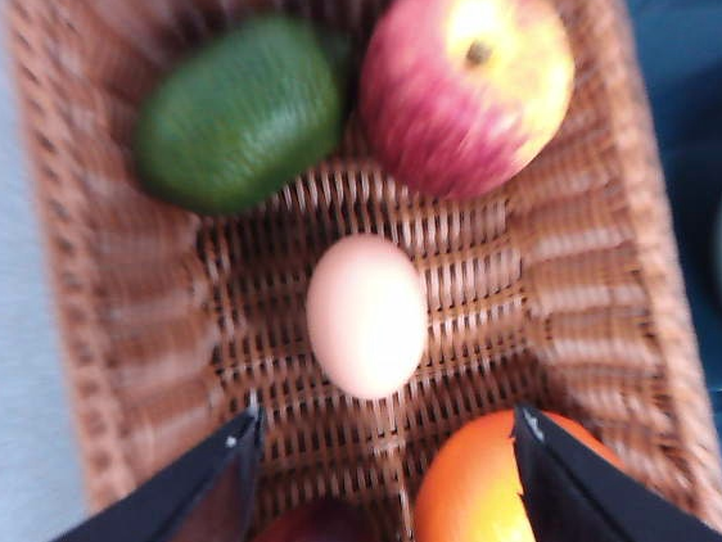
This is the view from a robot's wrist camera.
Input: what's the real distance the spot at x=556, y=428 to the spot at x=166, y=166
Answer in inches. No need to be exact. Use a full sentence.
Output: The estimated distance from the spot at x=166, y=166 to the spot at x=556, y=428 is 6 inches.
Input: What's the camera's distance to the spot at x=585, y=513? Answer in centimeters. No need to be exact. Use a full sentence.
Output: The estimated depth of the spot at x=585, y=513 from the camera is 9 centimeters.
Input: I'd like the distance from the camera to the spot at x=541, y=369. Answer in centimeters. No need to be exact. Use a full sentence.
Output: Looking through the camera, the spot at x=541, y=369 is about 24 centimeters away.
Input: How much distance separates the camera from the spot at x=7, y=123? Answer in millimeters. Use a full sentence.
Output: In this image, the depth of the spot at x=7, y=123 is roughly 242 millimeters.
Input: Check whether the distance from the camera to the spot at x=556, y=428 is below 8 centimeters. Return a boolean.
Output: false
